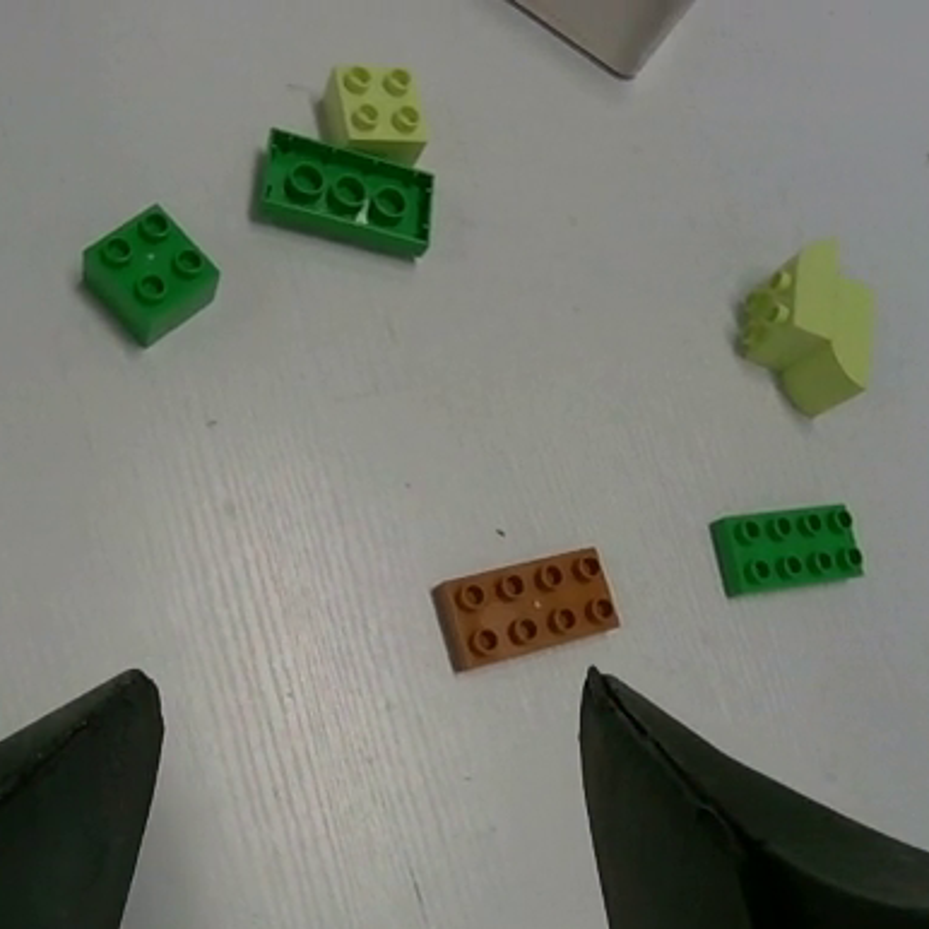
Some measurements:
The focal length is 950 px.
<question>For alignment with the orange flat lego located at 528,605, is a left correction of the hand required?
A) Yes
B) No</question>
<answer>B</answer>
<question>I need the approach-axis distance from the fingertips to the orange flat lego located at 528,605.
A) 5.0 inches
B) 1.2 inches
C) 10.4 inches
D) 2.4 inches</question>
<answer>A</answer>
